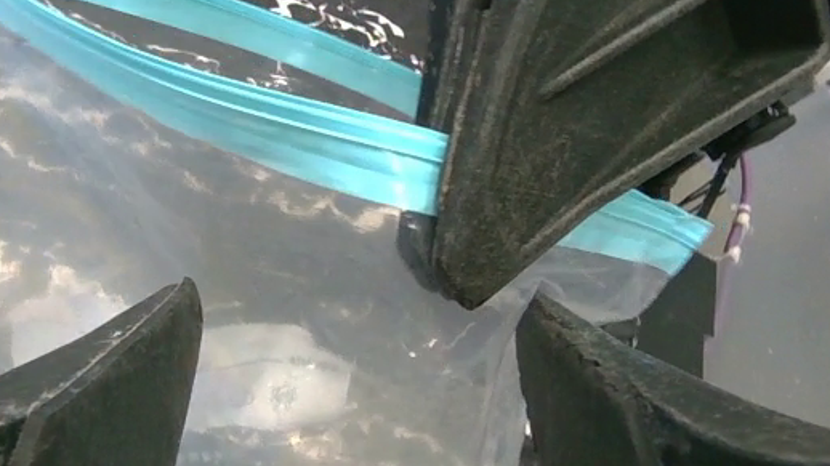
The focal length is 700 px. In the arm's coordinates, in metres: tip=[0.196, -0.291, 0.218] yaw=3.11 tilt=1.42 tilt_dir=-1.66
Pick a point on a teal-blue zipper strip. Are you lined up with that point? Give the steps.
Teal-blue zipper strip: at (369, 156)
Going straight down, the gripper lands at: (354, 309)
Gap right in the picture ≈ -0.014 m (measured in the arm's xy plane; from this camera angle, the point appears right of the landing spot)
Gap up in the picture ≈ 0.008 m
Picture right, in the arm's axes = (cos(yaw), sin(yaw)) = (cos(3.11), sin(3.11)) = (-1.000, 0.032)
Picture up, in the arm's axes = (-sin(yaw), cos(yaw)) = (-0.032, -1.000)
Move = gap right × picture right + gap up × picture up = -0.014 × (-1.000, 0.032) + 0.008 × (-0.032, -1.000) = (0.014, -0.008) m
Goal = tip + move = (0.196, -0.291) + (0.014, -0.008) = (0.210, -0.299) m
Length of the move = √(0.014² + (-0.008)²) = 0.016 m
Lined up (within 0.02 m)? 0.016 < 0.02, so yes
